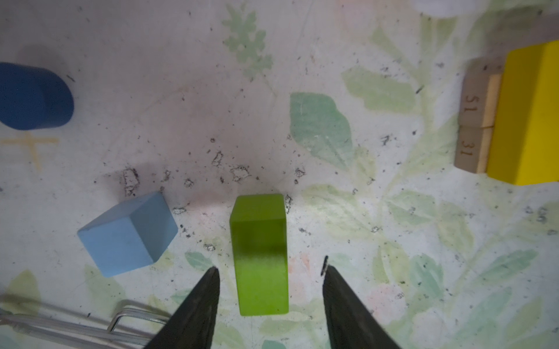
Estimate depth: the green bar.
[A] 27 mm [B] 107 mm [C] 53 mm
[B]
Estimate depth: the light blue cube.
[A] 101 mm [B] 59 mm
[A]
How wide is the green bar from the gripper's point of view?
[A] 29 mm [B] 14 mm [C] 7 mm
[A]
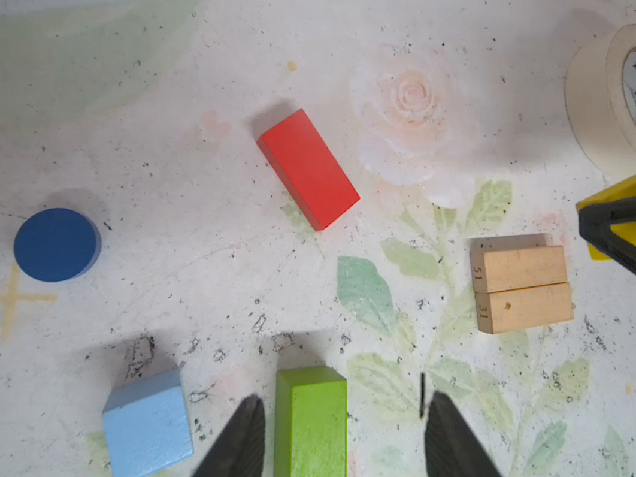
Estimate depth: the dark blue cylinder.
[A] 176 mm [B] 115 mm
[A]
Estimate depth: the red bar.
[A] 129 mm [B] 227 mm
[B]
How wide is the red bar from the gripper's point of view?
[A] 33 mm [B] 62 mm
[A]
